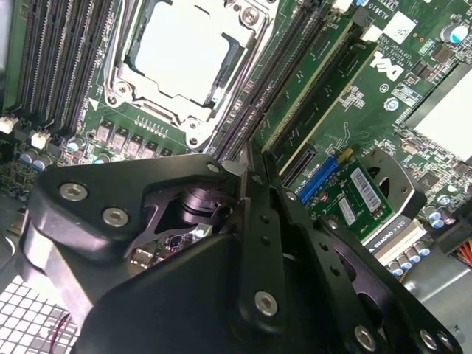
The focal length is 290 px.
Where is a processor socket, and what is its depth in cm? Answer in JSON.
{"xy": [190, 53], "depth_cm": 15.8}
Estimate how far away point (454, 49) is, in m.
0.157
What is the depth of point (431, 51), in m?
0.158
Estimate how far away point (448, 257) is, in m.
0.219
